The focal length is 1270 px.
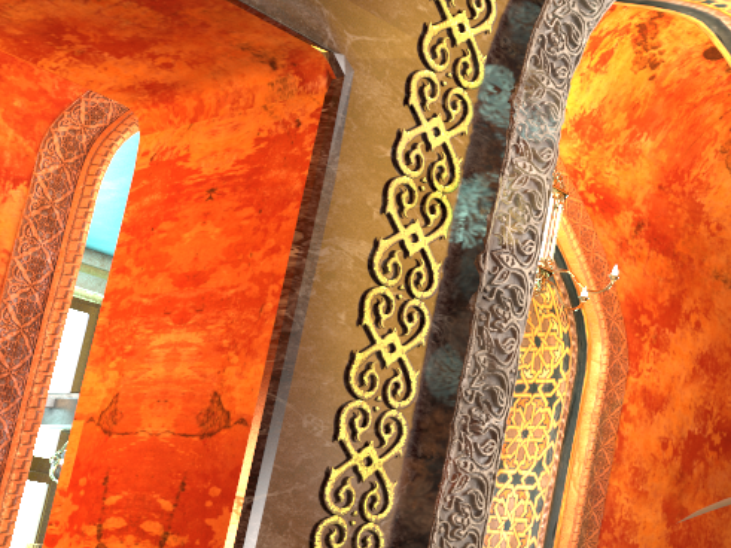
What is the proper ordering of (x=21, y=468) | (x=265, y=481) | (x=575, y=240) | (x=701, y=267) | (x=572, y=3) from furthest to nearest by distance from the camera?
1. (x=701, y=267)
2. (x=575, y=240)
3. (x=21, y=468)
4. (x=572, y=3)
5. (x=265, y=481)

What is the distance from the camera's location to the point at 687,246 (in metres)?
9.63

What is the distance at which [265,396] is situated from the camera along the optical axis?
12.2 ft

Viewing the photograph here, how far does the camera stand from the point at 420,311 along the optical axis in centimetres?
402

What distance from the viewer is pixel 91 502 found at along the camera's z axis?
14.1ft

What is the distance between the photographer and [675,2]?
6314mm

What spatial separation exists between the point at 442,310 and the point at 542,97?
770mm

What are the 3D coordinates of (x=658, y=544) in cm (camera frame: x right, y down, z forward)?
(213, 200, 925)

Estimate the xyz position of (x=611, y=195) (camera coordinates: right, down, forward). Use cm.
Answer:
(169, -59, 916)

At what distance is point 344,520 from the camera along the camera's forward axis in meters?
3.79

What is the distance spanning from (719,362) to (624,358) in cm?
114

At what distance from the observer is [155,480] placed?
404cm

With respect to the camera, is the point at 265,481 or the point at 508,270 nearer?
the point at 265,481

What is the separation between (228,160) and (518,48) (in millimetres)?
977

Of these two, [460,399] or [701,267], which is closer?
[460,399]

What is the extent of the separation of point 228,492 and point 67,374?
39.1 ft

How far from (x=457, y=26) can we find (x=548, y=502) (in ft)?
17.5

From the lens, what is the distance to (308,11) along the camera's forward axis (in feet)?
12.7

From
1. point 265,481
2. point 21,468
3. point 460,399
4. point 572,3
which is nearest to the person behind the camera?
point 265,481

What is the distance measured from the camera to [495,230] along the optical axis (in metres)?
4.10

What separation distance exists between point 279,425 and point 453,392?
0.62m

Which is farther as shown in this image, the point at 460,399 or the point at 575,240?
the point at 575,240

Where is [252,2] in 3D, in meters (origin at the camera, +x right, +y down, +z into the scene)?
(-0.29, -0.72, 3.77)
